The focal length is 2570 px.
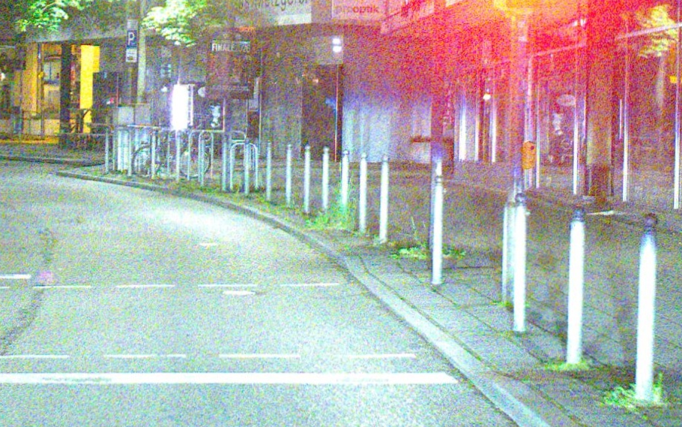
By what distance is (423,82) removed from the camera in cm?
6172

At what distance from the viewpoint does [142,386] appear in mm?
14141

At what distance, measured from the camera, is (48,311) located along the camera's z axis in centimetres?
1917

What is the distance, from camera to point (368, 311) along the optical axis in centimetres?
1928

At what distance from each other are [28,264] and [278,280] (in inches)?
125

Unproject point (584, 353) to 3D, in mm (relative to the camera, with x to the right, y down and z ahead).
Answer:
(1467, 835, 15610)

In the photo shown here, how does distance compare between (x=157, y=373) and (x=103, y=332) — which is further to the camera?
(x=103, y=332)

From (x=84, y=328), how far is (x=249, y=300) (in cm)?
276

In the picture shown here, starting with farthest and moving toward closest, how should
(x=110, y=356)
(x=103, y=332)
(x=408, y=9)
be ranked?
(x=408, y=9) → (x=103, y=332) → (x=110, y=356)

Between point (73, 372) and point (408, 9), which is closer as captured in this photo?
point (73, 372)

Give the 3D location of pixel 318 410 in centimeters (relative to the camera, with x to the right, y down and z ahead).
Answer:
(-12, 100, 1308)

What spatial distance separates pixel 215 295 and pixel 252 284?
54.9 inches

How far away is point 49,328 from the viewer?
17.8m

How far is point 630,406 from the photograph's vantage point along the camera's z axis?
12.5m

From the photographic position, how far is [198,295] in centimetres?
2075

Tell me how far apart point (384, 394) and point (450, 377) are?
3.07 feet

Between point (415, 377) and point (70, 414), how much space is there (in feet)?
8.38

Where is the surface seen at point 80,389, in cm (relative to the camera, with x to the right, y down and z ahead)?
(-143, 96, 1406)

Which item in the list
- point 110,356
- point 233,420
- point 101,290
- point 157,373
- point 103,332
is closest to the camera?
point 233,420

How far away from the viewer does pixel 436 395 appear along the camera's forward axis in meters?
13.9

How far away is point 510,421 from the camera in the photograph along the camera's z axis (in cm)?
1277

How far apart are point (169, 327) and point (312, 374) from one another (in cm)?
313
